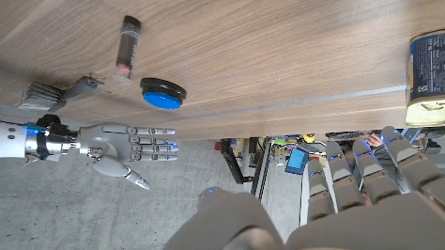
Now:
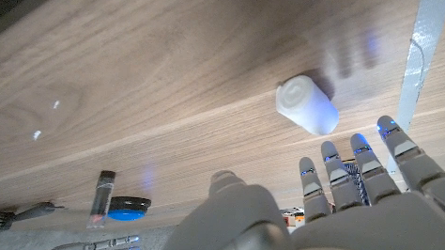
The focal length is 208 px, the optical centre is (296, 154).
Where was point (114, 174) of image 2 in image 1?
[139, 24]
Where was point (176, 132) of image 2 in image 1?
out of view
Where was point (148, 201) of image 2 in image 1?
[184, 91]
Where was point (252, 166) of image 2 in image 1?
[300, 32]
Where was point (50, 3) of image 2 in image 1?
out of view
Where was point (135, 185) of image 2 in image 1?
[166, 57]
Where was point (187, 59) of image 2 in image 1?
out of view
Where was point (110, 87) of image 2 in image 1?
out of view
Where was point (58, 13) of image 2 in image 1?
out of view
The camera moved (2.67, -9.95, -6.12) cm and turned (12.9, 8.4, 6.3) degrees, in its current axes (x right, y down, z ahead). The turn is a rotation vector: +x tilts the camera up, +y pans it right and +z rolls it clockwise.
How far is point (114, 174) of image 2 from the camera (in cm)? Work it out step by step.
Match in image 1: (139, 24)
Lens distortion: small, but non-square pixels can throw off triangulation
Depth by eye ≈ 32.8 cm
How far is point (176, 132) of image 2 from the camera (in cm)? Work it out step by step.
Match in image 1: out of view, so can't triangulate
Depth by eye ≈ 23.5 cm
